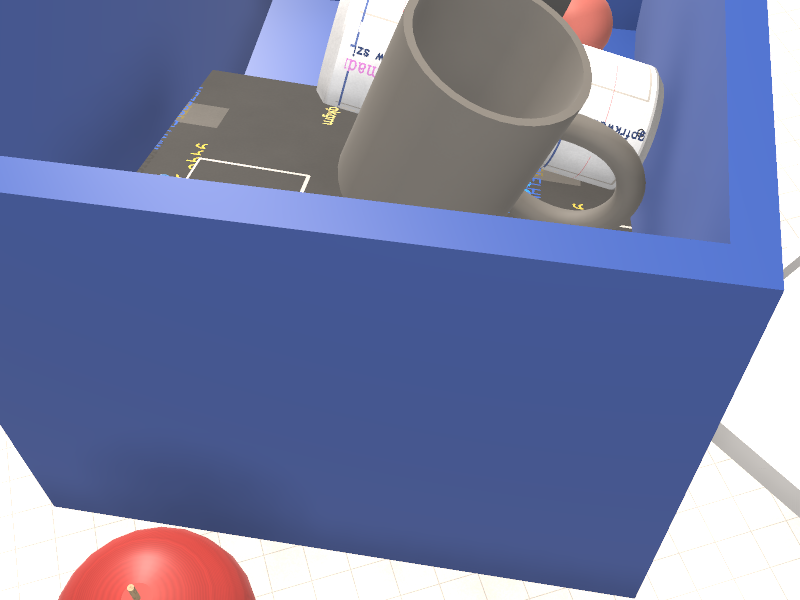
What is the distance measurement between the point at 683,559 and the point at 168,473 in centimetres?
22.3

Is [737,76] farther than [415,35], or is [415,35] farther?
[415,35]

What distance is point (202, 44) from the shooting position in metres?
0.547

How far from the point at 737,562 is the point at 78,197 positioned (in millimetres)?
320

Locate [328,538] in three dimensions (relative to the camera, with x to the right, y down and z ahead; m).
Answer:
(-0.031, 0.102, 0.444)

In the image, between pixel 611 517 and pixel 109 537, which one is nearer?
pixel 611 517

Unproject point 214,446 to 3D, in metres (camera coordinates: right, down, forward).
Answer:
(-0.070, 0.055, 0.390)

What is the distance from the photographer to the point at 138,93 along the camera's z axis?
0.469m

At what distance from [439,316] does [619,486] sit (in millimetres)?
110

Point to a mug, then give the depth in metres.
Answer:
(467,141), 0.324 metres

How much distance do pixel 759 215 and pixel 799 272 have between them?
28.4cm

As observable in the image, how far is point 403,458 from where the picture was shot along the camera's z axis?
0.372 meters

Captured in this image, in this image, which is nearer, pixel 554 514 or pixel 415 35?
pixel 415 35

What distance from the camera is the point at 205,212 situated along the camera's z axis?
0.279 metres

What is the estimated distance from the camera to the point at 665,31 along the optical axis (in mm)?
485

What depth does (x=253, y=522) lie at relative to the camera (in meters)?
0.443

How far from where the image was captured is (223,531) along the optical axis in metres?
0.457

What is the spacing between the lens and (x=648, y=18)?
578 millimetres
